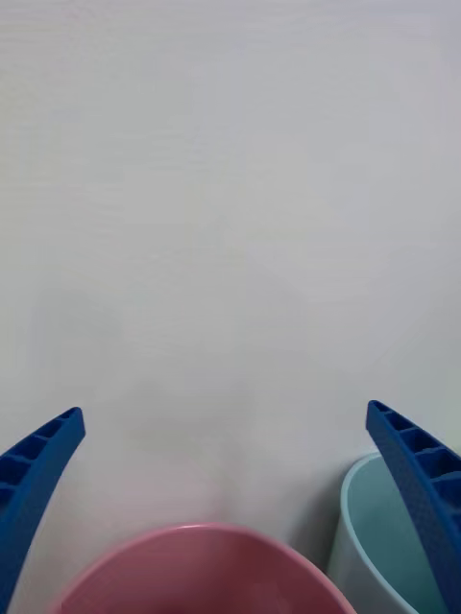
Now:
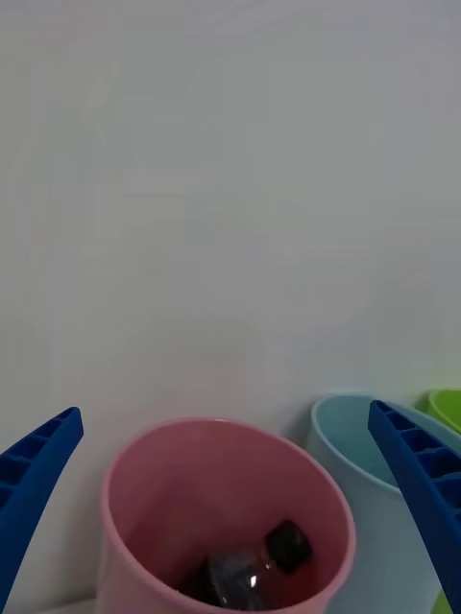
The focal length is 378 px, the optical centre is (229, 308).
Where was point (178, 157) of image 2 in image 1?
[101, 169]
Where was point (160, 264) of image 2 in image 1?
[98, 324]
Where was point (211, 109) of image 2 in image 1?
[144, 90]
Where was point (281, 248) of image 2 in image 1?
[277, 280]
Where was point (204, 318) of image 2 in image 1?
[174, 386]
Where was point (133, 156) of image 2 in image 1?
[31, 176]
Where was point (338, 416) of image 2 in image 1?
[378, 485]
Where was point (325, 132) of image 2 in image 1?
[327, 104]
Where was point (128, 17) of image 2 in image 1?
out of view
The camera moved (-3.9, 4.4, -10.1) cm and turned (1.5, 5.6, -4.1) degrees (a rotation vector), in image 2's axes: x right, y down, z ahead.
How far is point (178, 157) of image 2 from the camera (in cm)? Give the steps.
In image 1: (101, 169)
Lens distortion: small
With the camera's turn undone = (101, 169) rotated by (-1.5, -5.6, 4.1) degrees = (70, 165)
Shift in x = 70 − 178 = -108 px
Pixels from centre = 70 − 229 = -159 px
Depth = (focal length × move right − pixels from centre × move ahead) ÷ shift = (378 × (-3.9) − (-159) × (-10.1)) ÷ (-108) = (-1474.2 − 1605.9) ÷ (-108) = -3080.1 ÷ (-108) = 28.5 cm
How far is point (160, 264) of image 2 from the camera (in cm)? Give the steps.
In image 1: (98, 324)
Lens distortion: small
With the camera's turn undone = (98, 324) rotated by (-1.5, -5.6, 4.1) degrees = (54, 324)
Shift in x = 54 − 160 = -106 px
Pixels from centre = 54 − 229 = -175 px
Depth = (focal length × move right − pixels from centre × move ahead) ÷ shift = (378 × (-3.9) − (-175) × (-10.1)) ÷ (-106) = (-1474.2 − 1767.5) ÷ (-106) = -3241.7 ÷ (-106) = 30.6 cm
